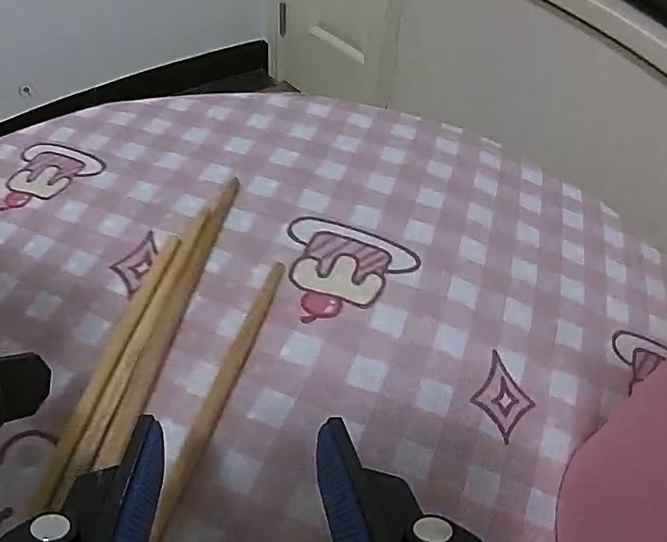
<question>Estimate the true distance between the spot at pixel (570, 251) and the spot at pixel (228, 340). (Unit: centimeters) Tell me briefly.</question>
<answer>It's about 15.9 cm.</answer>
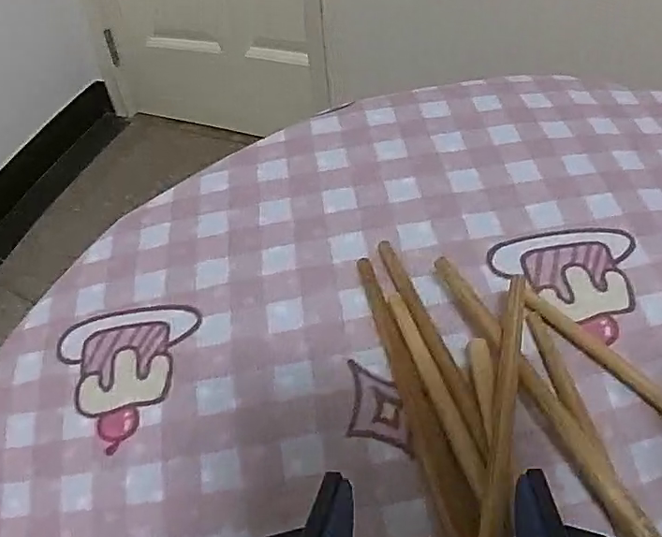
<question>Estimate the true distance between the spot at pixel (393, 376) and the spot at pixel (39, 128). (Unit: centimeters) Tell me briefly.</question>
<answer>It's about 153.9 cm.</answer>
